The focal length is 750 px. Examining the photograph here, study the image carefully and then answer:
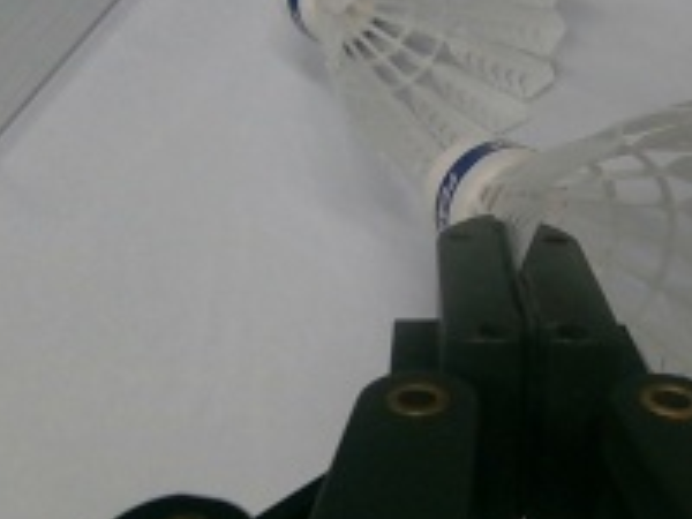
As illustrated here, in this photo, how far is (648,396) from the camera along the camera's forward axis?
0.232 ft

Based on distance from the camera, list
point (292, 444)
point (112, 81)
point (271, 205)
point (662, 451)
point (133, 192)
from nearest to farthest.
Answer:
point (662, 451) → point (292, 444) → point (271, 205) → point (133, 192) → point (112, 81)

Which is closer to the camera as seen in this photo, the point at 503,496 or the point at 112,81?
the point at 503,496

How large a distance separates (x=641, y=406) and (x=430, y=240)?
0.388 ft

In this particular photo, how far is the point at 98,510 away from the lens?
7.67 inches

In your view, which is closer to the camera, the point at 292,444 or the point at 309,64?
the point at 292,444

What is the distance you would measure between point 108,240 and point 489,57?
0.122 meters

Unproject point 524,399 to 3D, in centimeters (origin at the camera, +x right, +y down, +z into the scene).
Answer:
(1.9, 1.5, 8.0)

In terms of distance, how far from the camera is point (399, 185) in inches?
7.68

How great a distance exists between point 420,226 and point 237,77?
0.276 feet

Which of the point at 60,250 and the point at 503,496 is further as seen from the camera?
the point at 60,250

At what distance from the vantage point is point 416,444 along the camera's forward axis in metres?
0.067

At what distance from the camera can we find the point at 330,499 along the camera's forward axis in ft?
0.199

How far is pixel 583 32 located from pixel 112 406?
157 millimetres

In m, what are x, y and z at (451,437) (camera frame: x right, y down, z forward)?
(0.010, 0.016, 0.067)

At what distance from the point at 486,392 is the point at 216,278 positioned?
138 mm

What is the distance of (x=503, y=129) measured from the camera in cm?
18.8

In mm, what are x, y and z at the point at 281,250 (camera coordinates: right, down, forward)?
(-16, -2, 203)

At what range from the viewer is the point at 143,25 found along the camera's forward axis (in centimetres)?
26.4

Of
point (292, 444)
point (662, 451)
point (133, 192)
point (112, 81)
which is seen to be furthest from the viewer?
point (112, 81)

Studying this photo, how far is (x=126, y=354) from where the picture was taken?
0.210 metres

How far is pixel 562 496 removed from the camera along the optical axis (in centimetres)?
7.7

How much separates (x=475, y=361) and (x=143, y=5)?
22.8 centimetres
